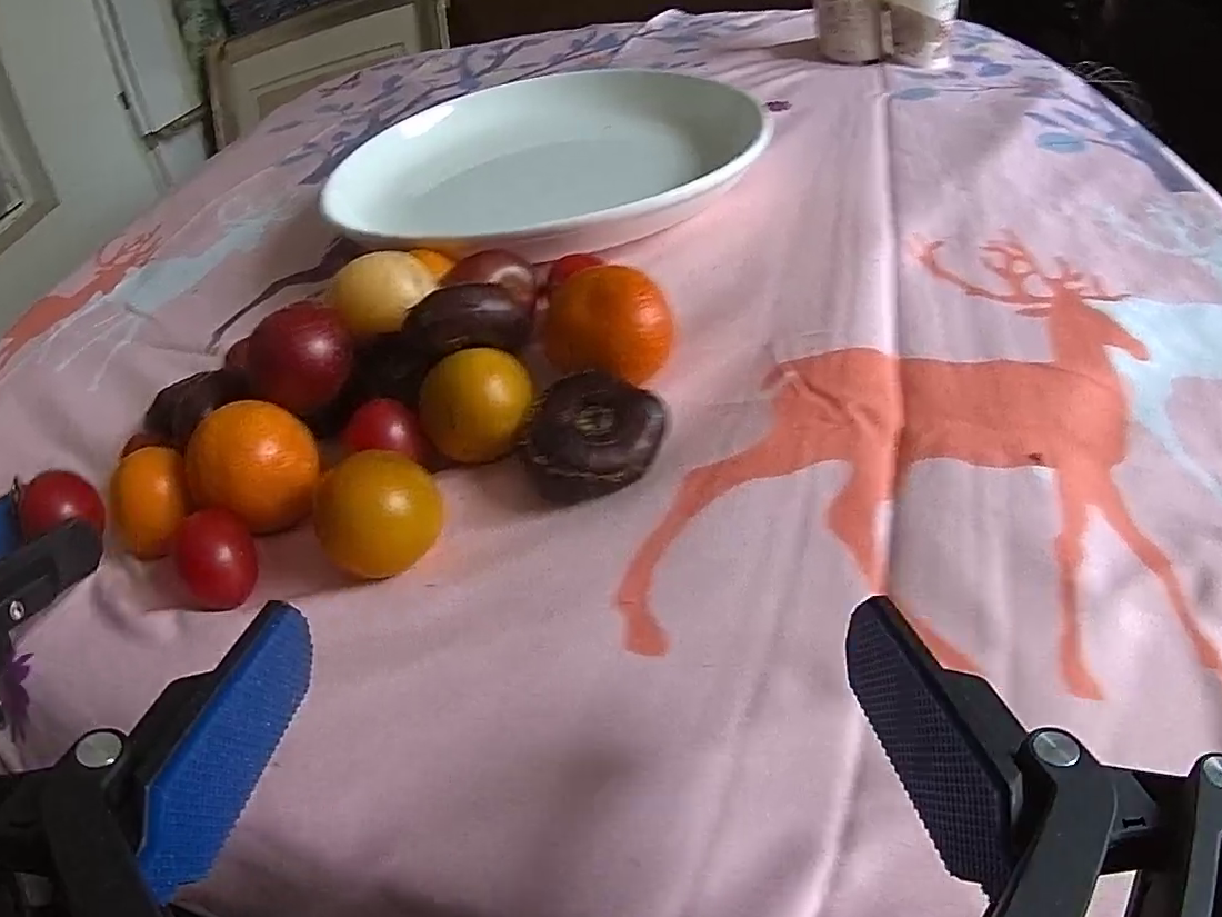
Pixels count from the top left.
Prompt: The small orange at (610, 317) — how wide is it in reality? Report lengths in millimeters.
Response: 43mm

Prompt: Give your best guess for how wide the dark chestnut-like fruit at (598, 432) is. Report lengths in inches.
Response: 1.5in

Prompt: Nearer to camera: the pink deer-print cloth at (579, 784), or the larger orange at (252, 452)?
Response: the pink deer-print cloth

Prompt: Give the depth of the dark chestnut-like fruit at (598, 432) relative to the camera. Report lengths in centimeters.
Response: 20.2cm

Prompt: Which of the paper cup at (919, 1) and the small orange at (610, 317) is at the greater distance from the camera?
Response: the paper cup

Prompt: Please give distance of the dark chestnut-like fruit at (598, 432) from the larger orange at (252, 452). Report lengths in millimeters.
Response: 107mm

